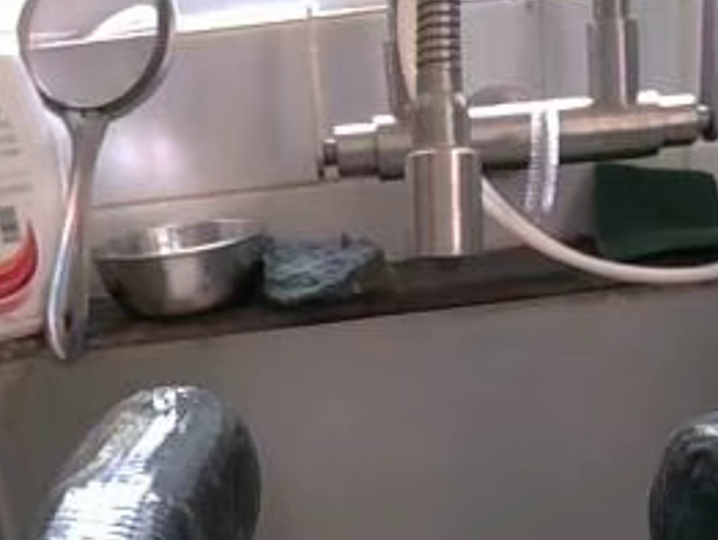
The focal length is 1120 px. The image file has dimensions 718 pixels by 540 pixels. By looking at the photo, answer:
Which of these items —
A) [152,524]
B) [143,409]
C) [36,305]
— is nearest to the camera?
[152,524]

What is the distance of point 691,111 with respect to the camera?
51.7cm

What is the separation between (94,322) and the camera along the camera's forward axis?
1.716 feet

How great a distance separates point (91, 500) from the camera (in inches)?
2.86

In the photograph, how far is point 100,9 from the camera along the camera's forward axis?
1.758ft

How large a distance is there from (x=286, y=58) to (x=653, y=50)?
0.580 feet

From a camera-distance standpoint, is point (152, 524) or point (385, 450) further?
point (385, 450)

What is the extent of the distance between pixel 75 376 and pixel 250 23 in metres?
0.191

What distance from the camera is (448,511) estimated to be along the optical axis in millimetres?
537

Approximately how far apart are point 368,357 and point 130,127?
16.3 centimetres

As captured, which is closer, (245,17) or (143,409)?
(143,409)

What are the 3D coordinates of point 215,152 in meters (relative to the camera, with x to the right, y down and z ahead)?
(-0.072, -0.058, 0.558)

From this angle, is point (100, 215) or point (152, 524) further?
point (100, 215)

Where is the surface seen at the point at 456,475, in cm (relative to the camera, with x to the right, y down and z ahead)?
(4.8, 10.1, 53.3)

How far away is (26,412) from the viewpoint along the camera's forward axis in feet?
1.691

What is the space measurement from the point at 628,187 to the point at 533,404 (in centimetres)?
12.3

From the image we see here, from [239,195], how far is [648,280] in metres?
0.206

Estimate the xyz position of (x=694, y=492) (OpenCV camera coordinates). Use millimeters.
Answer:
(28, 19, 91)

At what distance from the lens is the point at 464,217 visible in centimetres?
33.7

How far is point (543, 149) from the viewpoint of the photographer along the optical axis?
1.572 feet

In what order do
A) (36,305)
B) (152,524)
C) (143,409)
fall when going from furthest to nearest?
(36,305)
(143,409)
(152,524)

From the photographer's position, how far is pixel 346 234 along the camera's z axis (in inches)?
21.88

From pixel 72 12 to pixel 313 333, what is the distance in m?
0.190
